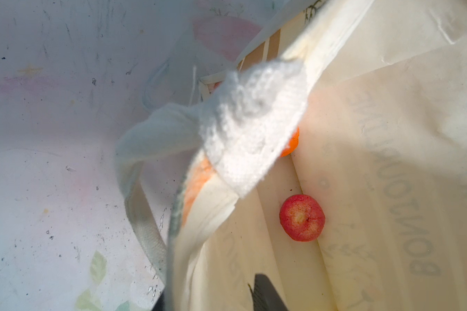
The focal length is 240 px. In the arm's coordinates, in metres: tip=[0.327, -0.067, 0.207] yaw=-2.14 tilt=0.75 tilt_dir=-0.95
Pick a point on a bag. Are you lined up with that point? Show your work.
Bag: pixel (433, 140)
Where the gripper would land if lowered straight down: (162, 229)
Gap right in the image ≈ 0.201 m
Gap up in the image ≈ 0.076 m
Image right, in the arm's axes = (cos(yaw), sin(yaw)) = (cos(-2.14), sin(-2.14)) = (-0.539, -0.842)
Image up, in the arm's axes = (-sin(yaw), cos(yaw)) = (0.842, -0.539)
Move = gap right × image right + gap up × image up = 0.201 × (-0.539, -0.842) + 0.076 × (0.842, -0.539) = (-0.044, -0.210) m
Goal = tip + move = (0.327, -0.067) + (-0.044, -0.210) = (0.283, -0.277) m
Length of the move = √((-0.044)² + (-0.210)²) = 0.215 m
Lined up (within 0.02 m)? 0.215 ≥ 0.02, so no
